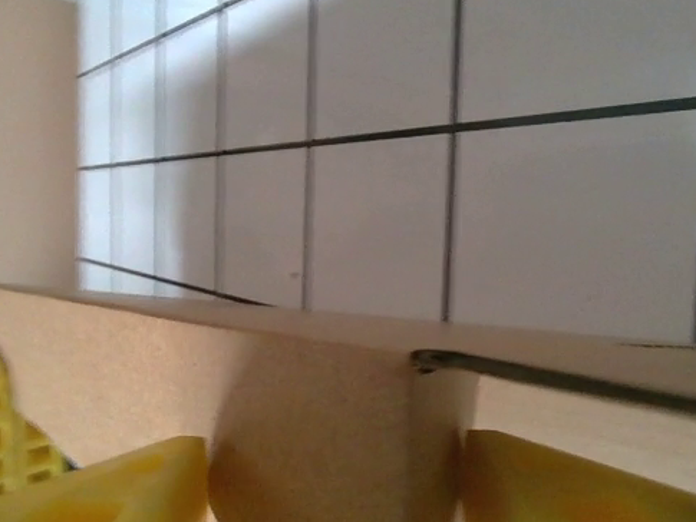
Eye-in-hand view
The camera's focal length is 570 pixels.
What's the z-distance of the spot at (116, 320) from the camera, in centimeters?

Around 12.7 centimeters.

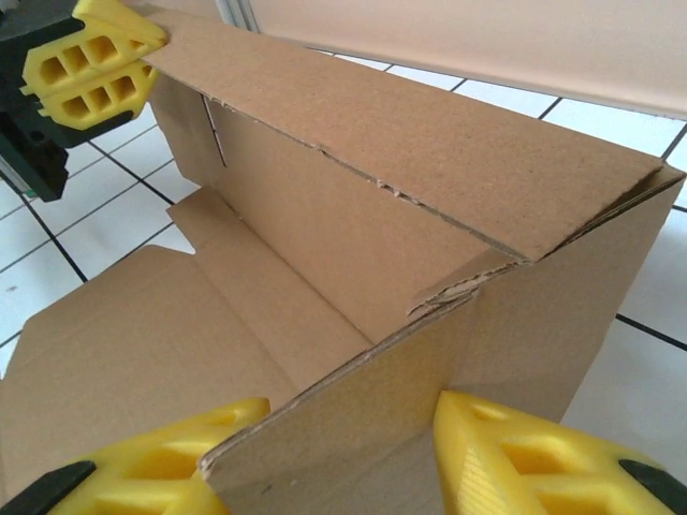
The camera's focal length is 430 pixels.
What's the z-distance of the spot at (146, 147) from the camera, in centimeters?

Around 49.5 centimeters.

